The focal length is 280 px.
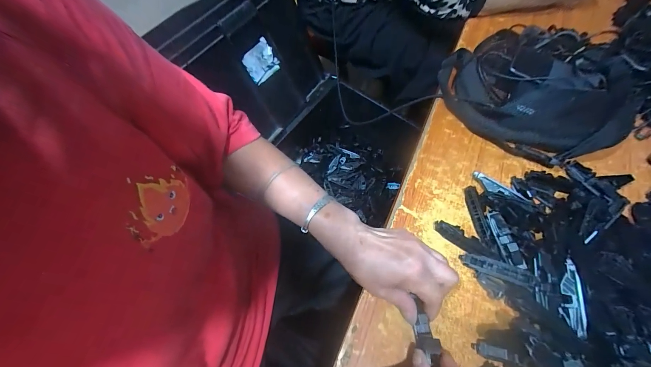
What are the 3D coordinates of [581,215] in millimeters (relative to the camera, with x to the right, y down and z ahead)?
(326, 40, 356)

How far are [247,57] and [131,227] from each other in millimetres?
557

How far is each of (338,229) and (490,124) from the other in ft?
1.021

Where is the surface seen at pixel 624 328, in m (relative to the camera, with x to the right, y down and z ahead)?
(0.306, 0.148, 0.286)

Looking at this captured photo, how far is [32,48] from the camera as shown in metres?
0.149

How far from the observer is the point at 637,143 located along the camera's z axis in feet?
1.496

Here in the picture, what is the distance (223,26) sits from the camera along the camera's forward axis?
0.601 metres

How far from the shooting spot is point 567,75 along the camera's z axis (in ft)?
1.441

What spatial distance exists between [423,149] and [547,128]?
0.181 metres

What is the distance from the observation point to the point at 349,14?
70.3 centimetres

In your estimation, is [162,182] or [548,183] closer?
[162,182]

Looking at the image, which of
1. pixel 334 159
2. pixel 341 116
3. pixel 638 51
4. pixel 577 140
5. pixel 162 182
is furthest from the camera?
pixel 341 116

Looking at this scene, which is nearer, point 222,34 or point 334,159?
point 222,34

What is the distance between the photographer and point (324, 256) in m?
0.454

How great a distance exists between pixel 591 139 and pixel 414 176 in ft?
0.838

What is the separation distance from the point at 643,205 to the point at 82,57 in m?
0.654

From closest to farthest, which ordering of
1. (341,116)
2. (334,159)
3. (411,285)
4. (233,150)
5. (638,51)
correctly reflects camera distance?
(411,285), (233,150), (638,51), (334,159), (341,116)

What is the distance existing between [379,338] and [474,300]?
13.0 cm

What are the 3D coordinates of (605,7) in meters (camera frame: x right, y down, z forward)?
(0.627, -0.394, 0.624)

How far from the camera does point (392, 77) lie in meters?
0.804

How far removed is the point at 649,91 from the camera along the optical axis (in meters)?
0.455

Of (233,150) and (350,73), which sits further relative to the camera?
(350,73)

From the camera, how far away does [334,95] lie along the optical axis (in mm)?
881
